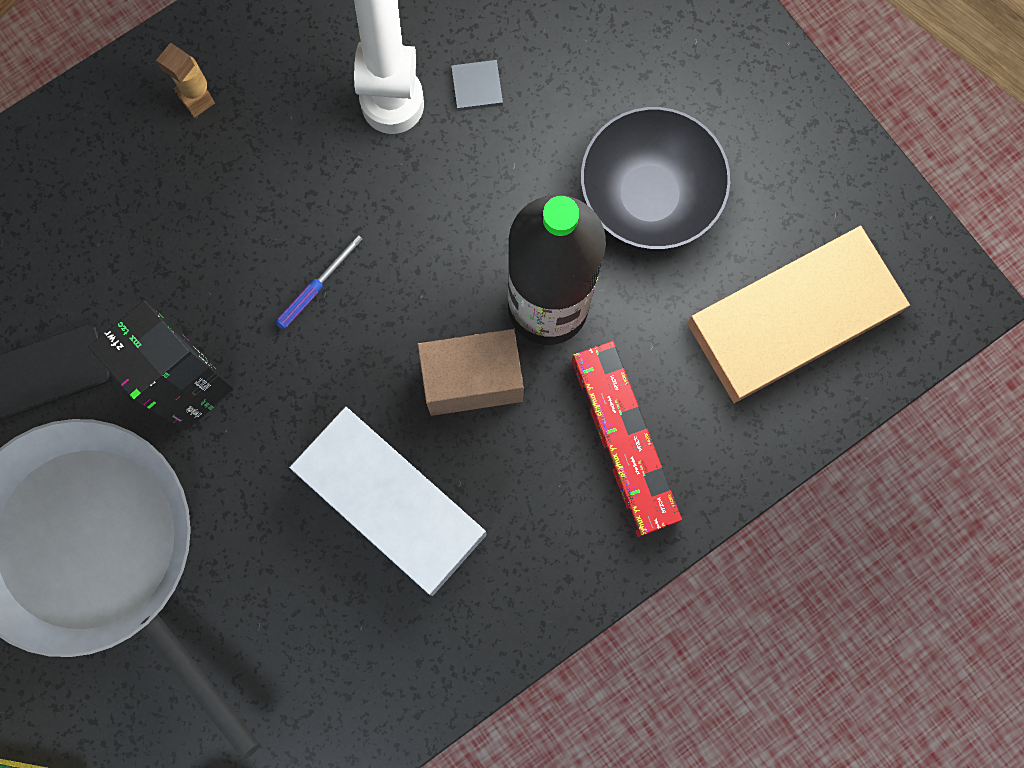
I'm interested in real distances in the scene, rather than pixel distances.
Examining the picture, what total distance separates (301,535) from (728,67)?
27.72 inches

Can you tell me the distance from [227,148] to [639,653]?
1044mm

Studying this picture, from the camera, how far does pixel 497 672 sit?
4.159 ft

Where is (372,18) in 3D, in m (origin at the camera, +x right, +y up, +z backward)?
(-0.133, 0.349, -1.177)

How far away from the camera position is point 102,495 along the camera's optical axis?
4.250ft

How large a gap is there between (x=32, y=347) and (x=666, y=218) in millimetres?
700

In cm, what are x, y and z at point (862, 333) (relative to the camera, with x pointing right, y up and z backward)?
(38.0, 5.5, -133.3)

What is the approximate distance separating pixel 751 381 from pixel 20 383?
0.776 metres

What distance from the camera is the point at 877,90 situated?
2141 mm

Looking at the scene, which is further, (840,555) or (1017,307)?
(840,555)

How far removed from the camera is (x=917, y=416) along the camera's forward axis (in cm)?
203.3

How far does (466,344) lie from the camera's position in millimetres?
1248

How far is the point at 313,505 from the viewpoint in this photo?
51.13 inches

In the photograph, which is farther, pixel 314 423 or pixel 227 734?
pixel 314 423

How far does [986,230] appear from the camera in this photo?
2094 millimetres

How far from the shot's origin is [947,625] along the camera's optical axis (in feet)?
6.461

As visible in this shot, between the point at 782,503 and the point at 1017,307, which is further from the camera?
the point at 782,503
